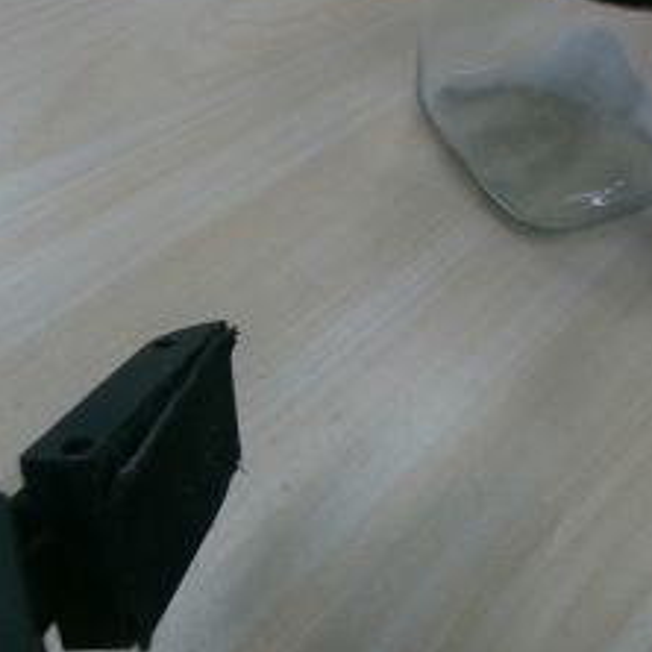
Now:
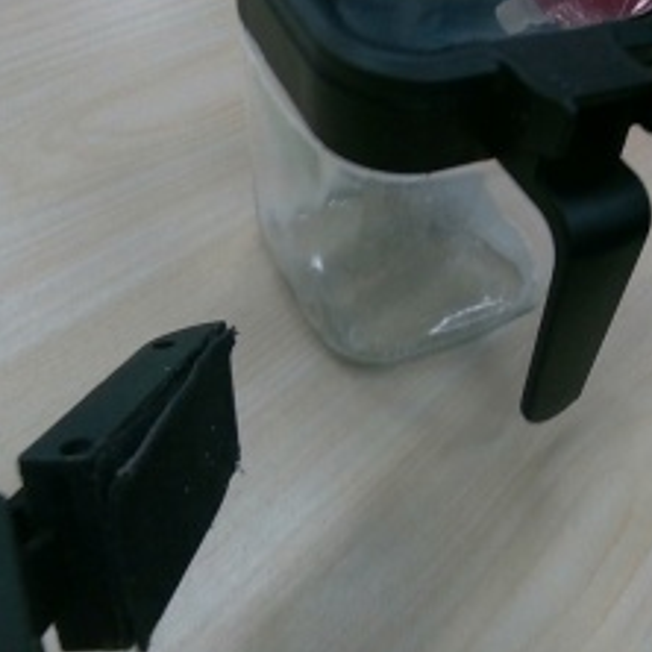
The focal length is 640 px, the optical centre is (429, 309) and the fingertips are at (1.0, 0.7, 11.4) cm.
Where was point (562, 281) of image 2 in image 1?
out of view
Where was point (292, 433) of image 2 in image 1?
[479, 294]
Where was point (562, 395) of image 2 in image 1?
out of view
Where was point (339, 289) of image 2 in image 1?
[503, 163]
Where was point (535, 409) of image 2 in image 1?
out of view
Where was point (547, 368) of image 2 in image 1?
out of view
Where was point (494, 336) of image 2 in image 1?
out of view
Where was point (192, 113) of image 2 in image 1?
[329, 2]
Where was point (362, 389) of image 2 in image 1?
[540, 254]
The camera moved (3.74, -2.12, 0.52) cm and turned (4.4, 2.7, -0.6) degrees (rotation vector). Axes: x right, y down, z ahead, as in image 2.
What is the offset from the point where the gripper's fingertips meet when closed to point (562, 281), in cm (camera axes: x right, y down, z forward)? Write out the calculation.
In image 1: out of view, so can't triangulate
Depth: about 10.9 cm
Right of the camera = (x - centre x) * depth / focal length = (562 - 429) * 10.9 / 640 = 2.3 cm
Down from the camera = (y - centre y) * depth / focal length = (281 - 309) * 10.9 / 640 = -0.5 cm
From the fingertips = (right, down, depth) - fingertips = (2.3, -0.5, 10.9) - (1.0, 0.7, 11.4) = (1.3, -1.2, -0.5) cm
Would the fingertips close on that exact spot? maybe
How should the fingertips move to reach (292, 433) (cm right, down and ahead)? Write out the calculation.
In image 1: (479, 294)
Lens distortion: small
With the camera's turn undone = (479, 294) rotated by (-4.4, -2.7, 0.6) degrees = (449, 344)
Parallax in x = 449 - 292 = 157 px
Pixels from centre = 449 - 429 = 20 px
Depth = (focal length * move right - pixels from centre * move ahead) / parallax = (640 * 3.74 - 20 * 0.52) / 157 = (2393.6 - 10.4) / 157 = 2383.2 / 157 = 15.2 cm
Right of the camera = (x - centre x) * depth / focal length = (292 - 429) * 15.2 / 640 = -3.3 cm
Down from the camera = (y - centre y) * depth / focal length = (433 - 309) * 15.2 / 640 = 2.9 cm
From the fingertips = (right, down, depth) - fingertips = (-3.3, 2.9, 15.2) - (1.0, 0.7, 11.4) = (-4.3, 2.2, 3.8) cm
Would the fingertips close on that exact spot? no
